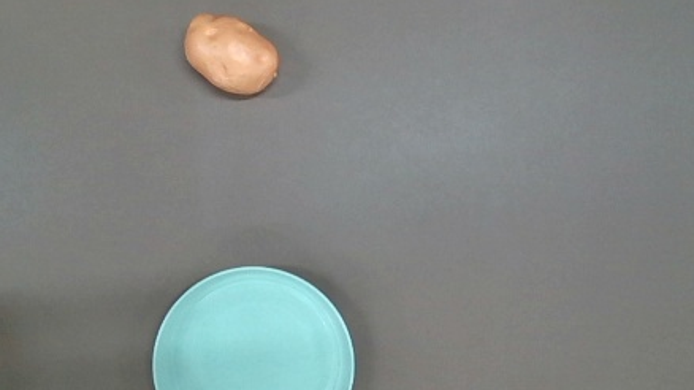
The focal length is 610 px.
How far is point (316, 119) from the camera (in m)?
0.63
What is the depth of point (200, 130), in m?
0.62
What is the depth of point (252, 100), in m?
0.62
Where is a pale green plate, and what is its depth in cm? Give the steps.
Pixel: (252, 359)
Opposite edges: (154, 365), (354, 365)
Size in the image = 354 - 154 = 200 px
Actual size: about 19.9 cm
Distance = focal length * actual size / size in the image = 610 * 19.9 / 200 = 60.7 cm
